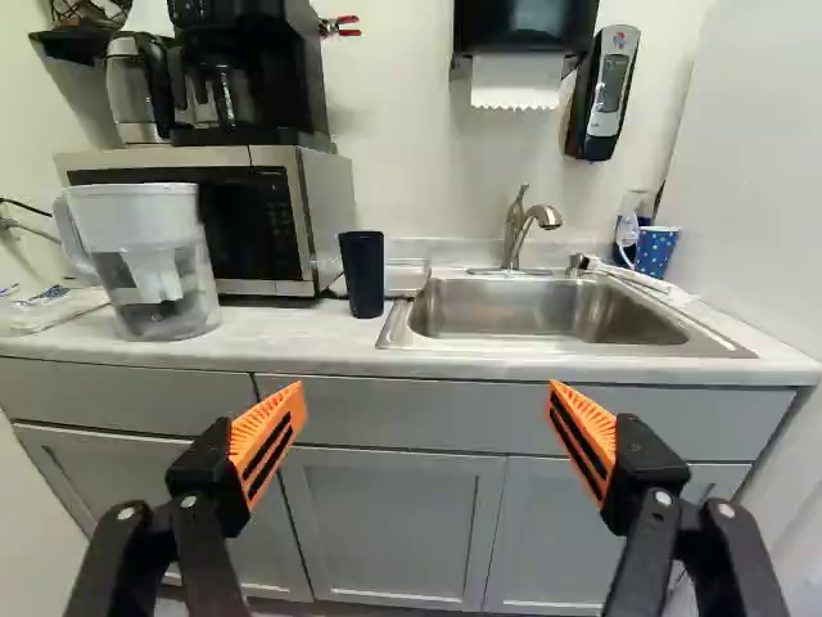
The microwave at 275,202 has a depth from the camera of 0.60 meters.
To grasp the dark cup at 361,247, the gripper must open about 0.08 meters.
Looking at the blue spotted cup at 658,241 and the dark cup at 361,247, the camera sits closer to the dark cup.
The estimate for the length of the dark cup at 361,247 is 0.17 meters.
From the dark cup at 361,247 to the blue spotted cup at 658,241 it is 0.78 meters.
